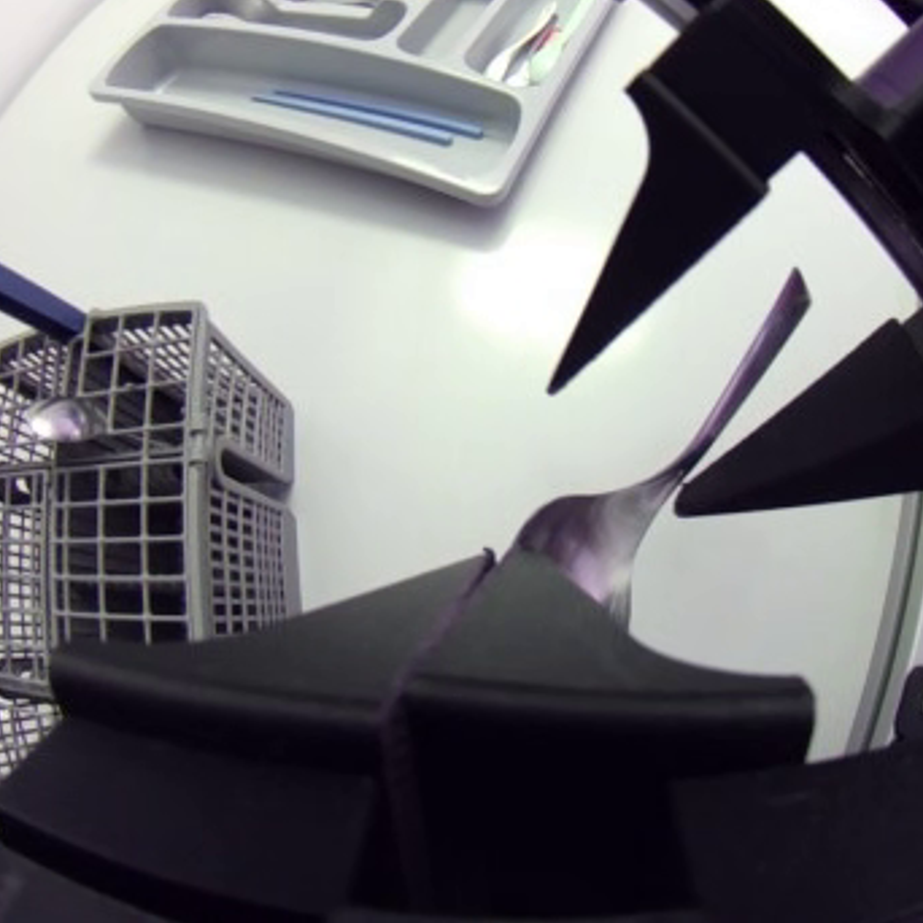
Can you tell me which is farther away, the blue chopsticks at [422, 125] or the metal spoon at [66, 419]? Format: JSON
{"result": "blue chopsticks"}
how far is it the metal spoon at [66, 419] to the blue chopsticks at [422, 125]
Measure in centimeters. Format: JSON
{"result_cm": 29.9}
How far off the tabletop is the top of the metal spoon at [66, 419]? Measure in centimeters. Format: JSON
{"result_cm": 14.6}
